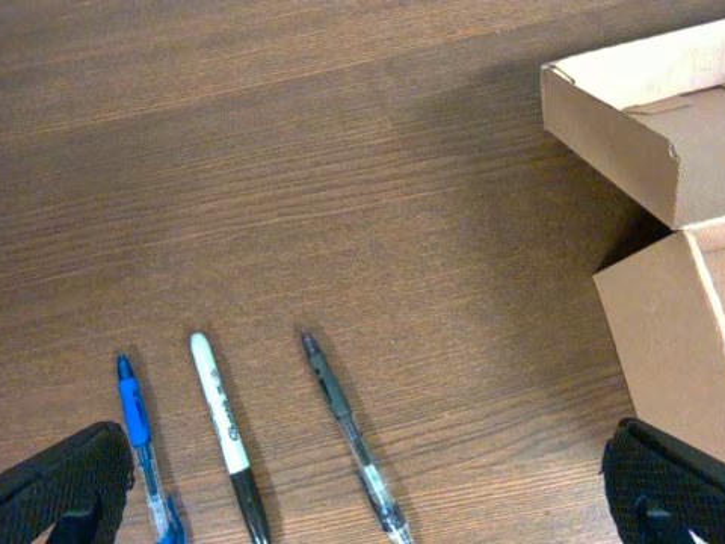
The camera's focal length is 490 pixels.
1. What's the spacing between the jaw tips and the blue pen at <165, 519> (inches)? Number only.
9.9
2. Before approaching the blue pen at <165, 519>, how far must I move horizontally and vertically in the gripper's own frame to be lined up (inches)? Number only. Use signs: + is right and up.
-4.8, -7.2
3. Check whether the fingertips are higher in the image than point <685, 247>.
no
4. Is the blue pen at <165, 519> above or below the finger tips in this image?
below
